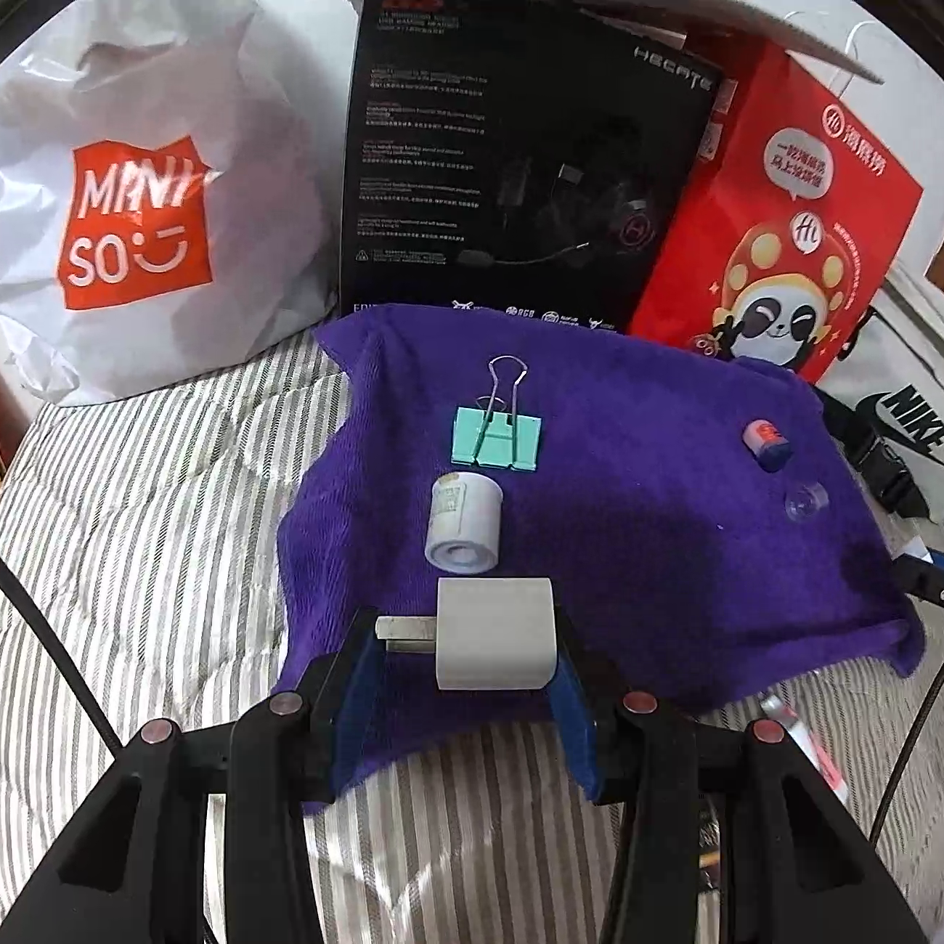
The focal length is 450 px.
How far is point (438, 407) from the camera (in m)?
0.233
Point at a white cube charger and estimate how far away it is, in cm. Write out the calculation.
Position in the image: (494, 634)
Edges: (436, 634), (555, 634)
Span in pixels = 555 - 436 = 119 px
Actual span ≈ 2.8 cm
Distance = focal length × actual span / span in pixels = 450 × 2.8 / 119 = 10.6 cm
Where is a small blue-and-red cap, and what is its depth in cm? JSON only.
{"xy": [768, 444], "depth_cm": 24.8}
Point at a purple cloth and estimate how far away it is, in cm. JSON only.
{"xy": [650, 523], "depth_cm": 21.3}
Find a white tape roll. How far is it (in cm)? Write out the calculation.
Position in the image: (465, 525)
Edges: (428, 520), (500, 526)
Span in pixels = √((500 - 428)² + (526 - 520)²) = 72 px
Actual span ≈ 2.8 cm
Distance = focal length × actual span / span in pixels = 450 × 2.8 / 72 = 17.5 cm
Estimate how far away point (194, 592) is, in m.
0.164
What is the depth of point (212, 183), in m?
0.123
